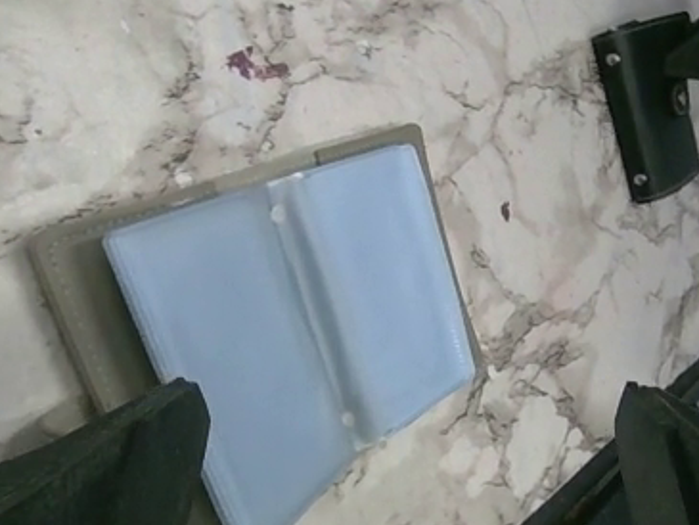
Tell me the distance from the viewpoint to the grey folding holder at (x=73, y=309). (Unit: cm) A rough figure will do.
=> 20 cm
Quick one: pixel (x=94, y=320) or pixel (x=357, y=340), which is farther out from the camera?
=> Pixel (x=357, y=340)
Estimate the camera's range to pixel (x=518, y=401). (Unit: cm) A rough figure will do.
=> 34 cm
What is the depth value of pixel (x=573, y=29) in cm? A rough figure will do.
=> 42 cm
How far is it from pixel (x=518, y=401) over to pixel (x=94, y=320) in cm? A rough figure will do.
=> 21 cm
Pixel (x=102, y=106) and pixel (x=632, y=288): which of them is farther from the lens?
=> Pixel (x=632, y=288)
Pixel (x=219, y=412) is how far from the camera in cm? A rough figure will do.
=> 21 cm
